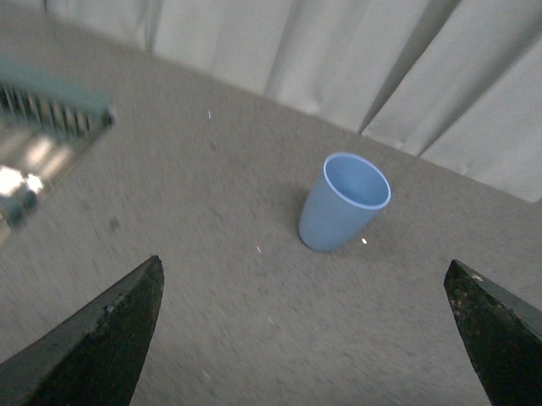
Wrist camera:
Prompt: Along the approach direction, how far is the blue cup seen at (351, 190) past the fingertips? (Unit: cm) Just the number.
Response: 28.1

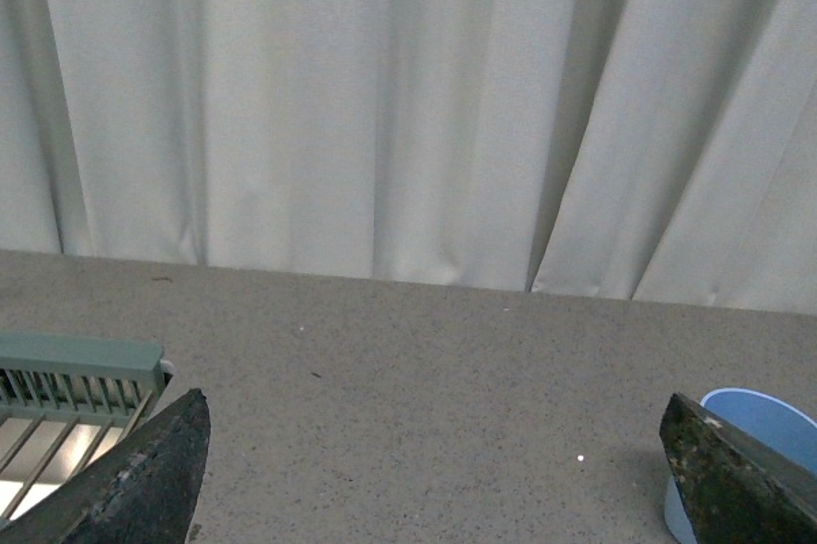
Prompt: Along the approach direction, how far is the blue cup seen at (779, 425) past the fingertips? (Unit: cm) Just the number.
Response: 19.7

